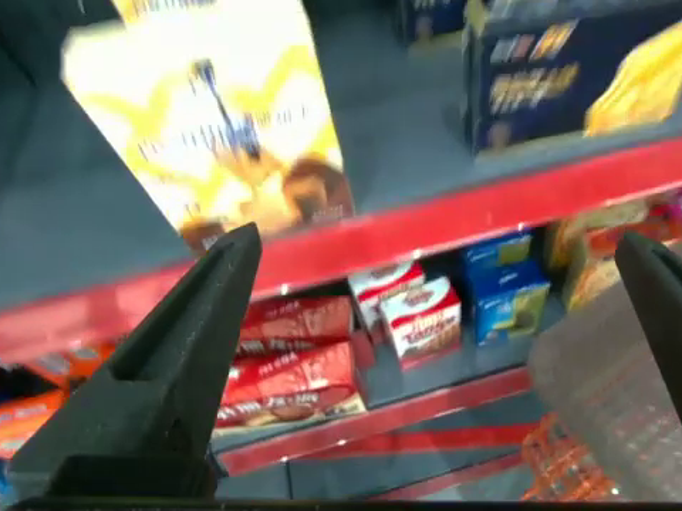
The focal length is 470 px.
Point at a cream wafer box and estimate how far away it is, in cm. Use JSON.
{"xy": [212, 121], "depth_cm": 24.0}
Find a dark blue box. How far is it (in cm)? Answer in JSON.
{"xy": [597, 71], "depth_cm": 31.5}
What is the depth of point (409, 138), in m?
0.38
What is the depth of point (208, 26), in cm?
22.6
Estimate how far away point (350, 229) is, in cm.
33.2
